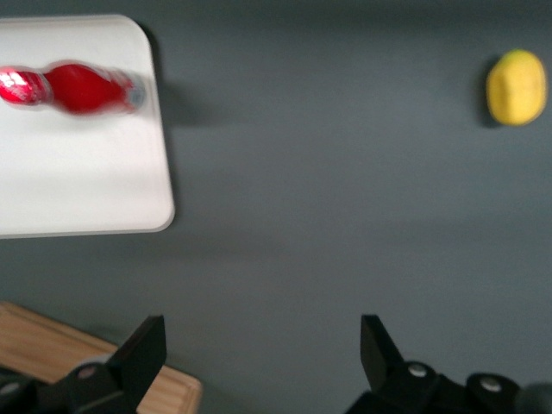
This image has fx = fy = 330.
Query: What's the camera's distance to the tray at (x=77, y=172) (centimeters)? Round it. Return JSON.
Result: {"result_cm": 44}
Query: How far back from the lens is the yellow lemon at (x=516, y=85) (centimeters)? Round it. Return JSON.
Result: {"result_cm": 37}
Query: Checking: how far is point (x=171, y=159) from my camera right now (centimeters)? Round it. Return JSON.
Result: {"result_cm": 44}
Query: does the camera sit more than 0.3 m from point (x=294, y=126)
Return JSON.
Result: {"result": true}
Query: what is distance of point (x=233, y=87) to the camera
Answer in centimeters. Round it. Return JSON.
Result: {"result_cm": 41}
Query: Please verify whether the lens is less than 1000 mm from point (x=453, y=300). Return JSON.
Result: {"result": true}
